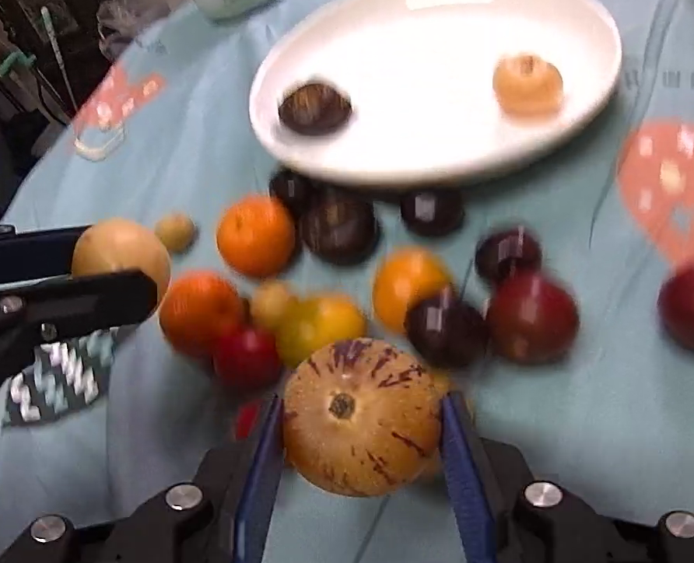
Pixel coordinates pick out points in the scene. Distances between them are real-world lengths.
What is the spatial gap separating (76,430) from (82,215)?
0.669ft

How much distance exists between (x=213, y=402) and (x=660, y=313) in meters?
0.223

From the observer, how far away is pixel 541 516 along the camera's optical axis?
0.069 metres

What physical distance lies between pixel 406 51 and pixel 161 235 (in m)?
0.226

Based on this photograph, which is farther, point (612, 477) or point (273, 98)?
point (273, 98)

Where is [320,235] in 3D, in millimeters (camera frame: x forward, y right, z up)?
(248, -14, 24)

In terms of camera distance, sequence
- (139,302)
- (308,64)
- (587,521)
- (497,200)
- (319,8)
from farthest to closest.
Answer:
(319,8) → (308,64) → (497,200) → (139,302) → (587,521)

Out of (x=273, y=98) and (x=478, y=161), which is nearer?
(x=478, y=161)

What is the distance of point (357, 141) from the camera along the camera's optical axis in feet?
0.969

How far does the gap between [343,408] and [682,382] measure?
0.154 meters

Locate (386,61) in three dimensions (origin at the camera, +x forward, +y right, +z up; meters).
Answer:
(0.339, 0.029, 0.169)

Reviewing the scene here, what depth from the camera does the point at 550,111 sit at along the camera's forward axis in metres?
0.244

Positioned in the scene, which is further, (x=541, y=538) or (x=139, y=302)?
(x=139, y=302)

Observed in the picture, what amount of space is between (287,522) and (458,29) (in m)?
0.355

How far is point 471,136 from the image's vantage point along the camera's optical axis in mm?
267

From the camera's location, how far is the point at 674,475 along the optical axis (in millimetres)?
146

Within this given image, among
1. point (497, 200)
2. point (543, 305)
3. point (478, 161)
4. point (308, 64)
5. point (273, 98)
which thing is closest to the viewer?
point (543, 305)

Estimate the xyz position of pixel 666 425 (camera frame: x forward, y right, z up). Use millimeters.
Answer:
(158, 131, -59)

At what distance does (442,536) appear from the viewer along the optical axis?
0.554ft

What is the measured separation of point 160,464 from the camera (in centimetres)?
22.5

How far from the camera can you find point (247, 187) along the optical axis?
0.317m

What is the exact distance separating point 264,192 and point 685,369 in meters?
0.263

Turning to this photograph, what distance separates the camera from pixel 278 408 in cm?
11.5
